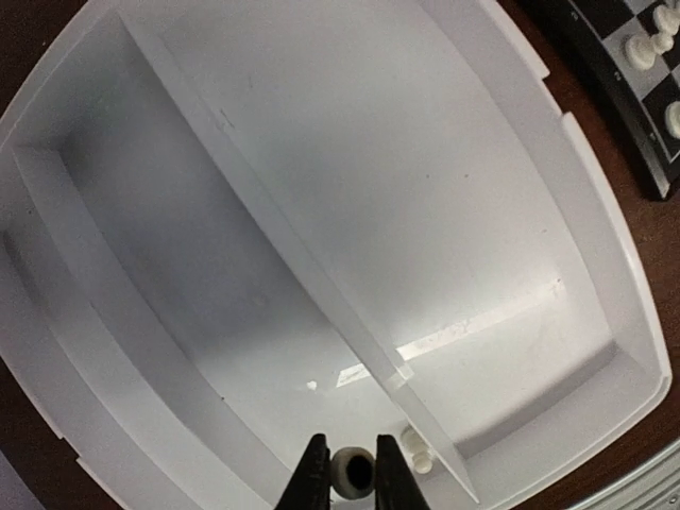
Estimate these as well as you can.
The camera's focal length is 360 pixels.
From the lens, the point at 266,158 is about 13.6 cm away.
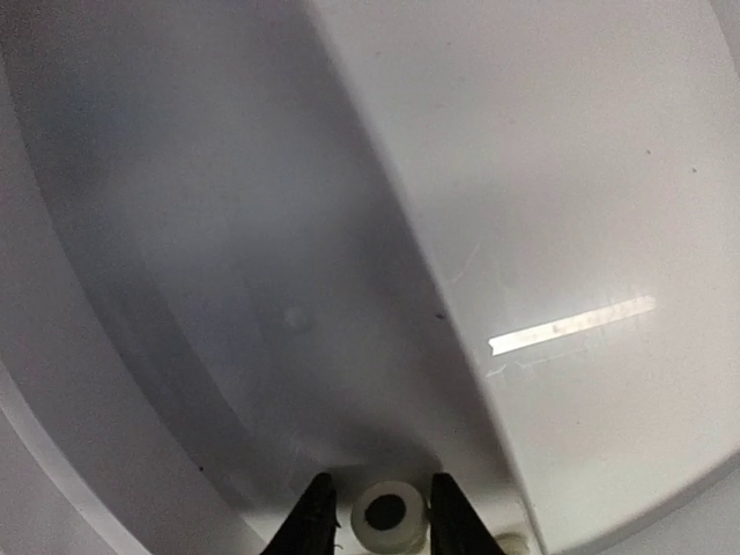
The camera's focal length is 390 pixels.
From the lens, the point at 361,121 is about 6.9 cm away.
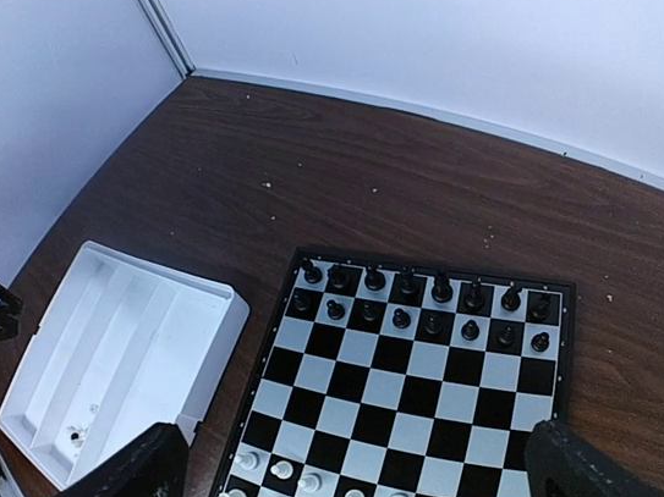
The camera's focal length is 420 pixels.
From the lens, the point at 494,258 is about 38.8 cm away.
